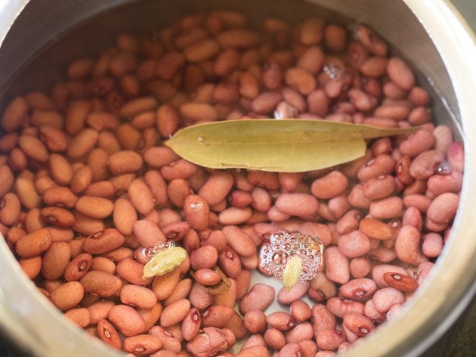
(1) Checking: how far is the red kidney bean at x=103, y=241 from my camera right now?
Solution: 0.317 m
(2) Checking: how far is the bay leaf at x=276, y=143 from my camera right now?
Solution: 0.335 m
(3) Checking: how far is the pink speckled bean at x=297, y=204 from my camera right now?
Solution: 0.329 m
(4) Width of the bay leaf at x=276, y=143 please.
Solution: 0.019 m
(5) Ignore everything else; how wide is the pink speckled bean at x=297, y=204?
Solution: 0.008 m
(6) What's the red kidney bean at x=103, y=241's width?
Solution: 0.007 m
